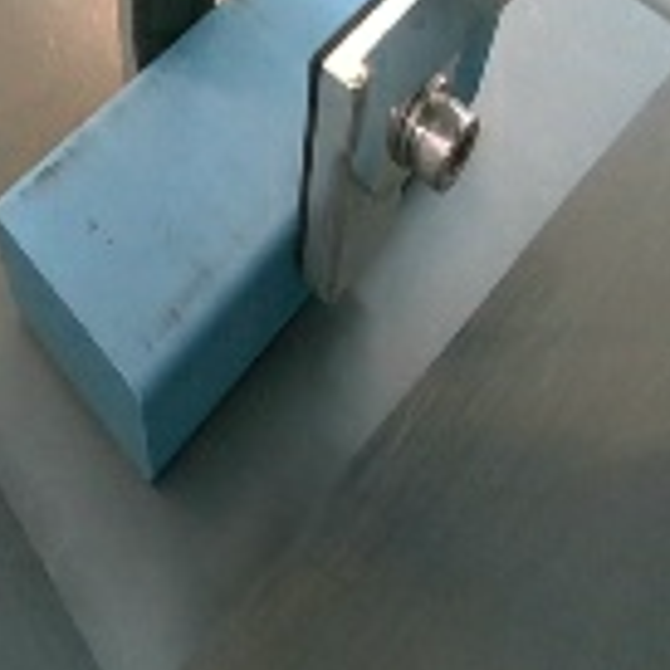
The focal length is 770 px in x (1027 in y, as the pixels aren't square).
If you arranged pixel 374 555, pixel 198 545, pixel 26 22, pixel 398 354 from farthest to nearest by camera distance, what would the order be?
1. pixel 26 22
2. pixel 398 354
3. pixel 198 545
4. pixel 374 555

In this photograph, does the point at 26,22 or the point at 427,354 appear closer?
the point at 427,354

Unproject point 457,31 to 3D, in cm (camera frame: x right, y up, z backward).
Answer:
(1.9, 3.7, -12.6)

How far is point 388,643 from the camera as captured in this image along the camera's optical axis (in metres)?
0.096

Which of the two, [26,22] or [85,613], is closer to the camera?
[85,613]

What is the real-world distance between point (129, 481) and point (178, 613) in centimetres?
2.0

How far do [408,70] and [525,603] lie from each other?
0.206 feet

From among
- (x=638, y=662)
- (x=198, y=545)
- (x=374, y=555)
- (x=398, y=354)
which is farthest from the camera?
(x=398, y=354)

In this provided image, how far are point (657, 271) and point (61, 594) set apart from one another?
0.337 ft

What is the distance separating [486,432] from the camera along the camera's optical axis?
0.385ft

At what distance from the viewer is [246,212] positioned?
0.446ft

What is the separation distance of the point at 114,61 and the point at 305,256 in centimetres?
6.8

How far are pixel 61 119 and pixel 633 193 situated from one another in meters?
0.118

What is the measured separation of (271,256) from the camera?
0.137 m

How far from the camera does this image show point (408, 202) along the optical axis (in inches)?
6.57

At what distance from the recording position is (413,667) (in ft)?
0.297

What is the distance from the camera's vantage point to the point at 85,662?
0.113m

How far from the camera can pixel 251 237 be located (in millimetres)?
134

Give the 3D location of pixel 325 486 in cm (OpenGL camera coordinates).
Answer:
(-0.2, -2.0, -13.9)

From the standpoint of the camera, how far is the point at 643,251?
0.131 metres

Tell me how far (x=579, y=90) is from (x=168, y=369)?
0.115 meters

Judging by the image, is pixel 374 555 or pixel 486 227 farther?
pixel 486 227

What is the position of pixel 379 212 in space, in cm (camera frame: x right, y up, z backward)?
(0.8, 1.7, -14.3)
